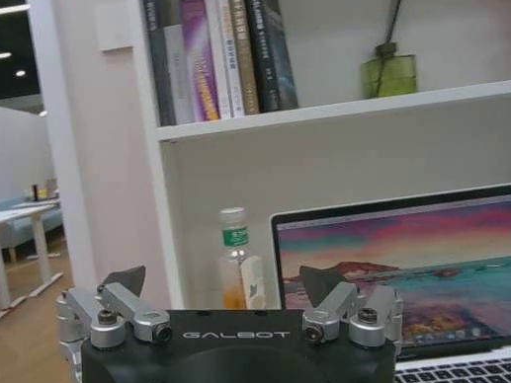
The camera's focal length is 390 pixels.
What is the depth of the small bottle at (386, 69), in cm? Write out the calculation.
Actual size ≈ 9.7 cm
Endpoints: (362, 72), (415, 66)
Apparent size = sqrt((415 - 362)^2 + (72 - 66)^2) = 53 px
Distance from the camera = focal length * actual size / apparent size = 390 * 9.7 / 53 = 71.4 cm
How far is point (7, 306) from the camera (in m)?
3.066
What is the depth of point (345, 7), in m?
0.776
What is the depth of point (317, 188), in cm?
81.5
